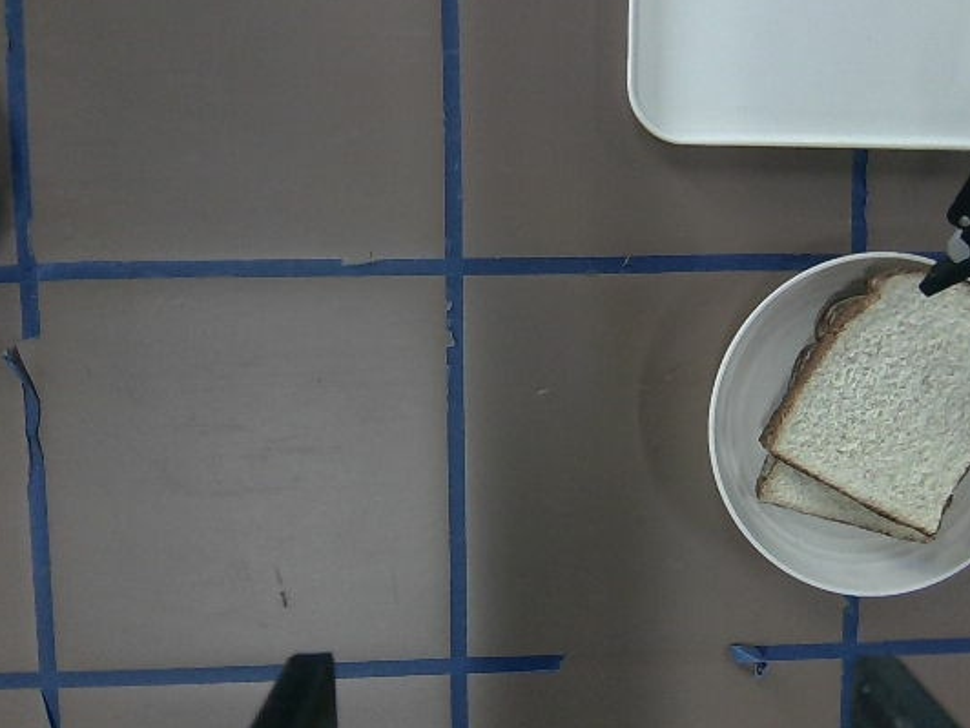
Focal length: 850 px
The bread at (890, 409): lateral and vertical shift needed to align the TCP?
7.5 inches to the right / 0.1 inches up
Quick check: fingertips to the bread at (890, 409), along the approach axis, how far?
12.2 inches
